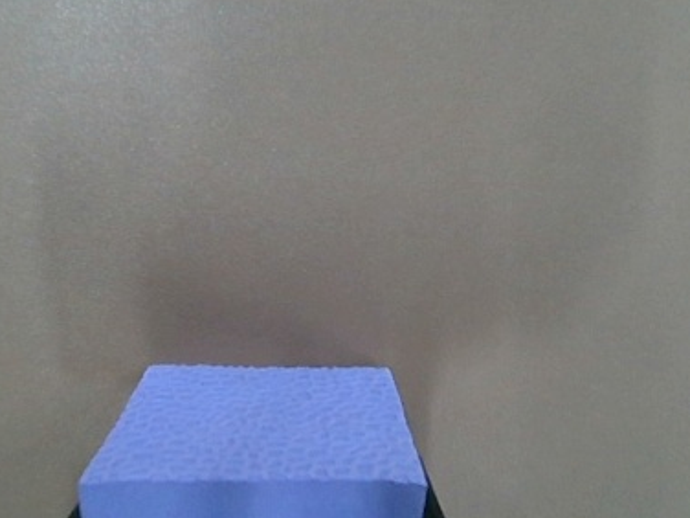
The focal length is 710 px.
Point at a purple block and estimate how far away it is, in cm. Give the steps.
Position in the image: (252, 496)
Edges: (83, 516), (419, 516)
Span in the image = 419 − 83 = 336 px
Actual span ≈ 5.6 cm
Distance = focal length × actual span / span in the image = 710 × 5.6 / 336 = 11.8 cm
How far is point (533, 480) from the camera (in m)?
0.19
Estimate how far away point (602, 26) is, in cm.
17.1
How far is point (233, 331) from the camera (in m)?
0.18
